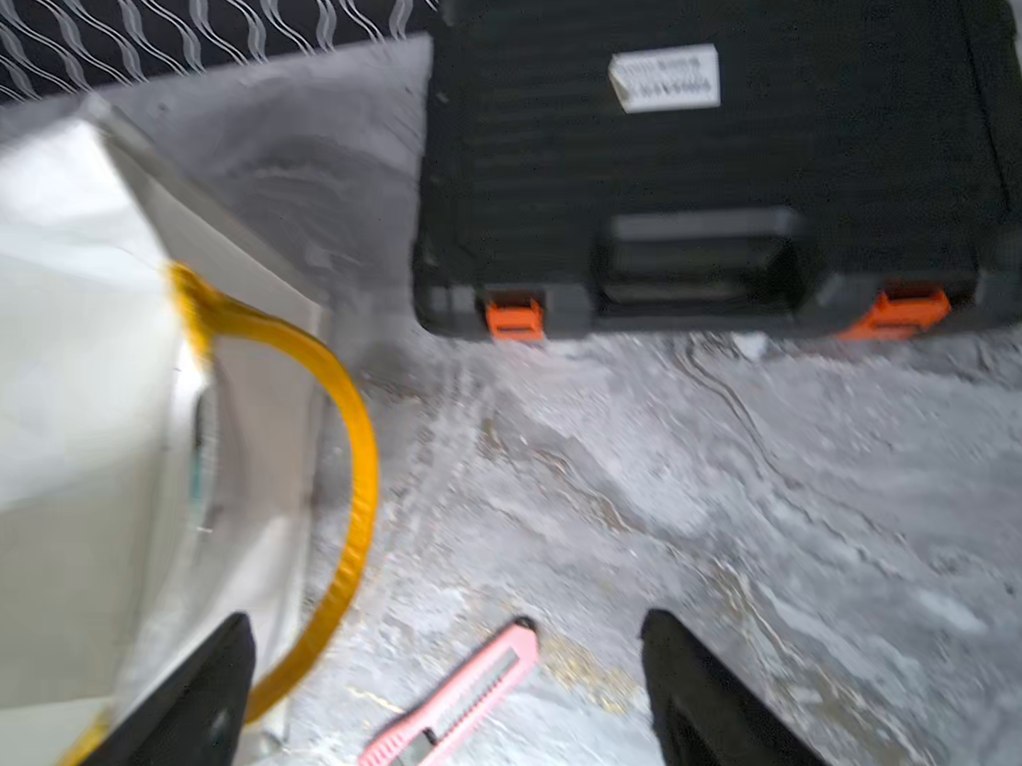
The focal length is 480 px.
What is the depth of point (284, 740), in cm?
34.3
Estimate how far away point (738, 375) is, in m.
0.342
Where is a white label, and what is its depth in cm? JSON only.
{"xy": [661, 80], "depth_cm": 33.1}
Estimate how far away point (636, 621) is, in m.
0.315
